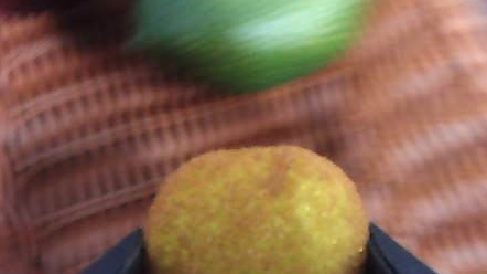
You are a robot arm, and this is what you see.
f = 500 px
To bring the camera into contact with one of the fuzzy brown-yellow kiwi at pixel (256, 231) or the fruit at pixel (261, 1), which needs more travel?
the fruit
For which would a laser rangefinder at the camera measure a shorter light flight time: the fuzzy brown-yellow kiwi at pixel (256, 231) or the fruit at pixel (261, 1)?
the fuzzy brown-yellow kiwi
